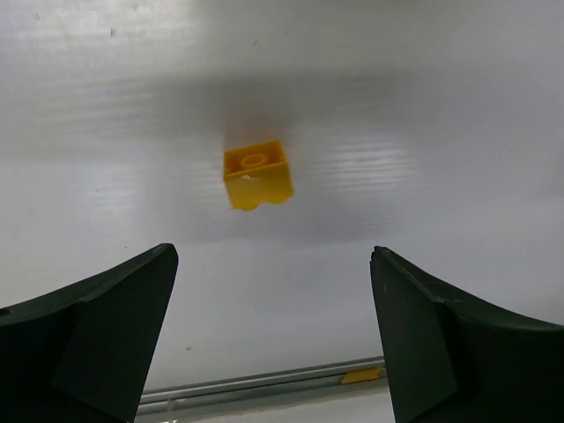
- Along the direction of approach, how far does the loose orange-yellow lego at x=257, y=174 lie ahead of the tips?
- 0.037 m
